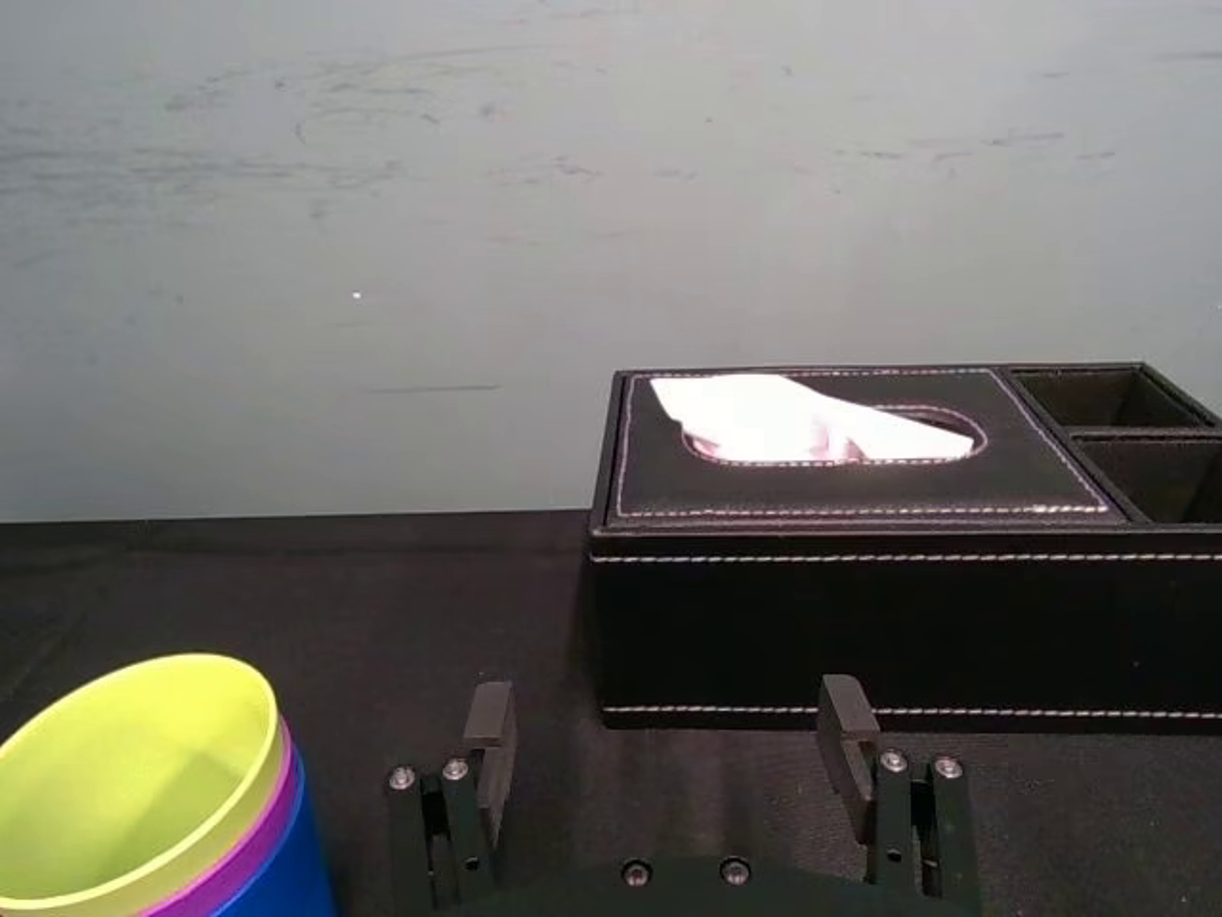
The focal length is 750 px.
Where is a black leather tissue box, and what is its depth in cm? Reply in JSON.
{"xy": [1024, 583], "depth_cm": 24.3}
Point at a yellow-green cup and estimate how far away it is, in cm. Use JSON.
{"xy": [142, 774], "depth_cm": 19.7}
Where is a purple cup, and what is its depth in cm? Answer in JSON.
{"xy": [249, 854], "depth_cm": 16.3}
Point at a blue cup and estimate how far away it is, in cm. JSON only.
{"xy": [291, 887], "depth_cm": 17.8}
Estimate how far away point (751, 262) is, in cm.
59.4
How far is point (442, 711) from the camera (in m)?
0.305
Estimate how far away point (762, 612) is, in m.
0.256
